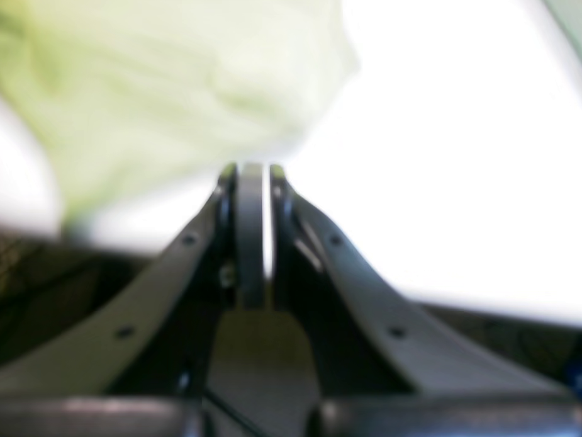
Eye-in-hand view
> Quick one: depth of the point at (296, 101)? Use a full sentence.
The z-distance from the camera to the point at (296, 101) is 223 millimeters.
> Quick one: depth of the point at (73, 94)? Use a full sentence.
The z-distance from the camera to the point at (73, 94) is 171 millimeters.
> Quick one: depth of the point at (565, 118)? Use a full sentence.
The z-distance from the camera to the point at (565, 118) is 336 millimeters.
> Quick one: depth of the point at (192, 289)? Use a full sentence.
The z-distance from the camera to the point at (192, 289) is 71 millimeters.
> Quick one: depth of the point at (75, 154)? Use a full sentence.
The z-distance from the camera to the point at (75, 154) is 160 millimeters.
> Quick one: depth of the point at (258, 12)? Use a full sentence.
The z-distance from the camera to the point at (258, 12) is 250 millimeters.
